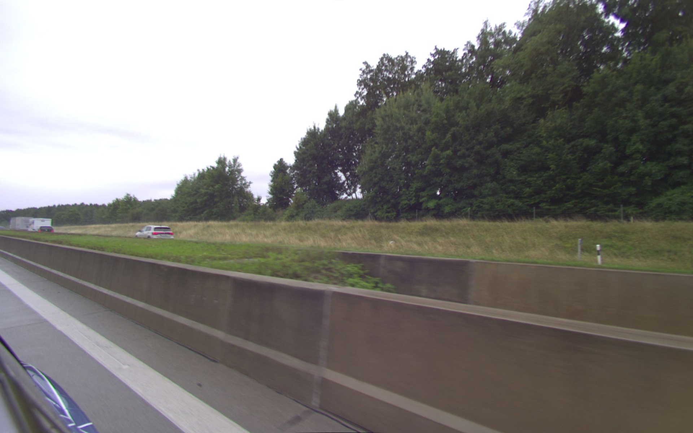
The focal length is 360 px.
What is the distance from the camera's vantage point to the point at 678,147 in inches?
1062

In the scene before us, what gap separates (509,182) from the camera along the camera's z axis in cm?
3642

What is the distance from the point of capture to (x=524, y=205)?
114 ft

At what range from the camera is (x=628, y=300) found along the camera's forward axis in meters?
3.92

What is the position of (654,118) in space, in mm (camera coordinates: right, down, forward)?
(24718, -7409, 28428)

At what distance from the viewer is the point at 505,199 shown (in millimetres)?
35942

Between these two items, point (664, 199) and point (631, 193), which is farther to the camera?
point (631, 193)

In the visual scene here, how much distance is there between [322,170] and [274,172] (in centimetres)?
1405

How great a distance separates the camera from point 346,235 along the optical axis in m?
35.1

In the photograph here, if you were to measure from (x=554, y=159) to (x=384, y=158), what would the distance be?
1961 cm

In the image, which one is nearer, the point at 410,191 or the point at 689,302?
the point at 689,302

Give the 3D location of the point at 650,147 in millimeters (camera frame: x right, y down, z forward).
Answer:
(24461, -5209, 28511)

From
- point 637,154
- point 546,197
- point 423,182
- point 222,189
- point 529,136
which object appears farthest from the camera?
point 222,189

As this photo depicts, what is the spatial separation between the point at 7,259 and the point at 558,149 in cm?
3851

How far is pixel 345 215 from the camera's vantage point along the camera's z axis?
50451mm

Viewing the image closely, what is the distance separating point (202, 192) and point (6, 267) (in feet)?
215

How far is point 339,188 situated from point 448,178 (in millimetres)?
27309

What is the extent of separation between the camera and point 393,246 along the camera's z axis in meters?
28.9

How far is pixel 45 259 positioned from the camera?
10.0 m

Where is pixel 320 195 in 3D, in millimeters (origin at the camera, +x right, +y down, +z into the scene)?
(-3685, -3459, 64418)

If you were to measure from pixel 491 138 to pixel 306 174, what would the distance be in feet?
110

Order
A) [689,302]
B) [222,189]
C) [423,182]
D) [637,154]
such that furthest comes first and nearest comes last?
[222,189], [423,182], [637,154], [689,302]

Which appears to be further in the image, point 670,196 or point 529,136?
point 529,136
